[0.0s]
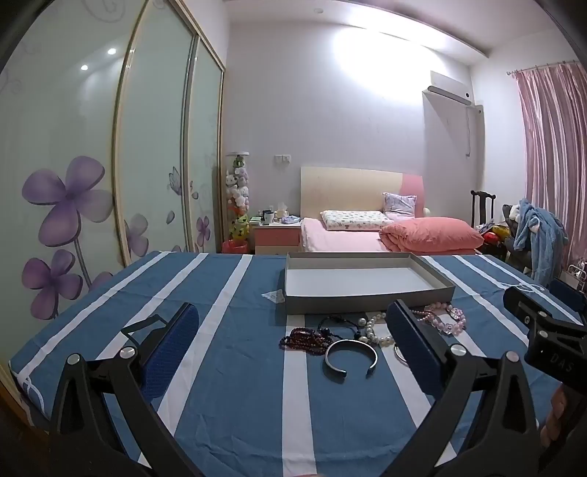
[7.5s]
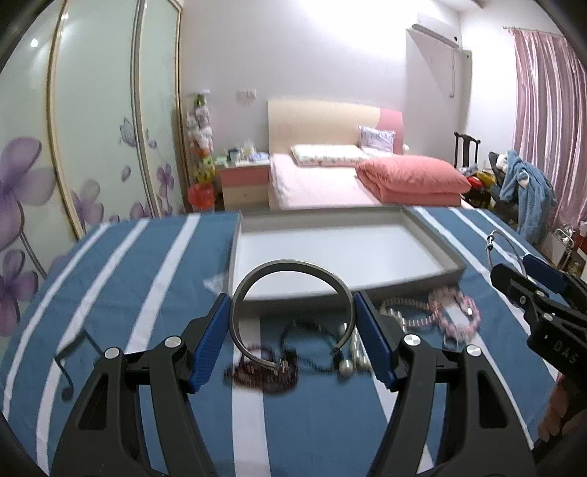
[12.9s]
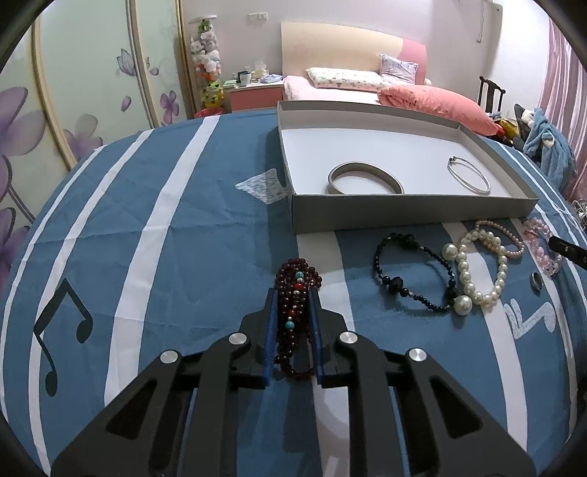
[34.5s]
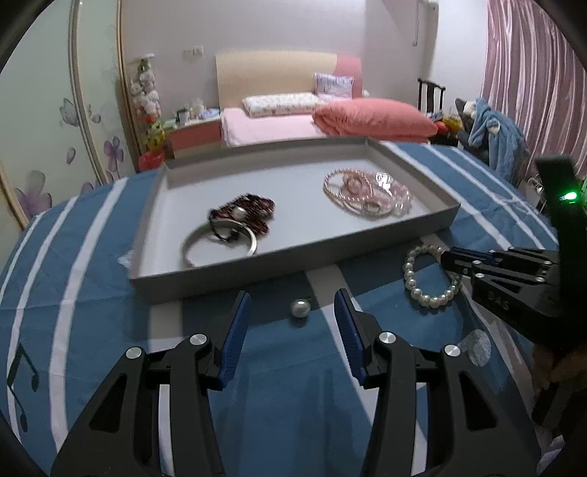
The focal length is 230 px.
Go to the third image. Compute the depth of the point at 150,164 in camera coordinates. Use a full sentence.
The distance from the camera to the point at 150,164 is 9.4 inches.

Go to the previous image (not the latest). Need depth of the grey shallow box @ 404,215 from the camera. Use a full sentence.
The estimated depth of the grey shallow box @ 404,215 from the camera is 6.1 inches.

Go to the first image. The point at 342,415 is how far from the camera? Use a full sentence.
From the look of it, the point at 342,415 is 6.8 inches from the camera.

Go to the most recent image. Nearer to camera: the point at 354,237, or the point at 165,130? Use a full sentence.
Of the point at 354,237 and the point at 165,130, the shallower in depth is the point at 354,237.

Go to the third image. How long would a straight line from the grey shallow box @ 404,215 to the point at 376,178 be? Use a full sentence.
The segment joining the grey shallow box @ 404,215 and the point at 376,178 has a length of 2.5 inches.

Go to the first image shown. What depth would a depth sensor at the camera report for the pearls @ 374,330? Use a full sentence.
Looking through the camera, the pearls @ 374,330 are about 12.1 inches away.

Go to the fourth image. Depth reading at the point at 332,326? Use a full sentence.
The point at 332,326 is at a depth of 5.9 inches.

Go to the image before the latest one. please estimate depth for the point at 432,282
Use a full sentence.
The camera sees the point at 432,282 at a depth of 5.3 inches.

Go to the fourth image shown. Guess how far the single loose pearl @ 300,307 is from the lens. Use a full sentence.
Relative to the camera, the single loose pearl @ 300,307 sits at a depth of 5.9 inches.

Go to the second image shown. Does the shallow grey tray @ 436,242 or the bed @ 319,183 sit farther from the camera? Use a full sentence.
Depth comparison of the shallow grey tray @ 436,242 and the bed @ 319,183: the farther is the bed.

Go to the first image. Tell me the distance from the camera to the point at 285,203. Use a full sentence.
Measured from the camera, the point at 285,203 is 97.8 inches away.

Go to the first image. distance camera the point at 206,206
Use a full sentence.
The point at 206,206 is at a depth of 80.1 inches.

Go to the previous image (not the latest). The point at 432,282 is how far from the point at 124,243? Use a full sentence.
distance from the point at 124,243 to the point at 432,282 is roughly 9.7 inches

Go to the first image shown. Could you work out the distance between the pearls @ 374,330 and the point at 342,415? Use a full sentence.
The pearls @ 374,330 and the point at 342,415 sit about 6.2 inches from each other.

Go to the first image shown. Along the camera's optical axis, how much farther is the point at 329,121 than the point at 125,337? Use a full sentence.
Measured from the camera, the point at 329,121 sits behind the point at 125,337 by 79.1 inches.

